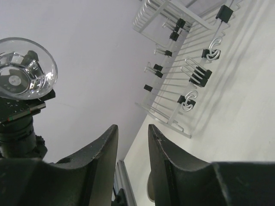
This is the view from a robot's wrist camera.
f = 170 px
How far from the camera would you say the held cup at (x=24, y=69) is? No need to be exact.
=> The held cup at (x=24, y=69) sits about 18 centimetres away.
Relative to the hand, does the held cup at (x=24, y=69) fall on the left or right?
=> It's left for the held cup at (x=24, y=69).
